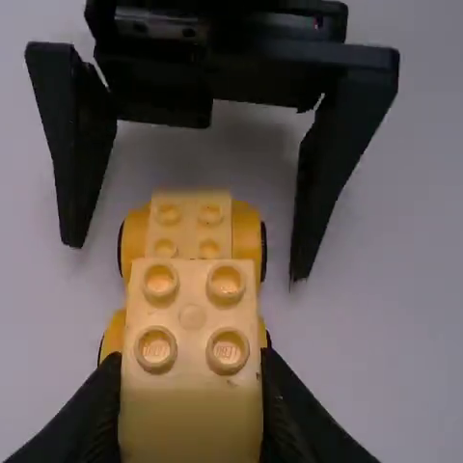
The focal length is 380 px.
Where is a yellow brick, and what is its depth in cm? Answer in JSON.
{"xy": [192, 366], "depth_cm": 8.3}
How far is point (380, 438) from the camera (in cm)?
13.6
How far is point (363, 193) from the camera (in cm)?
19.5
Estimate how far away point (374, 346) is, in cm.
15.3
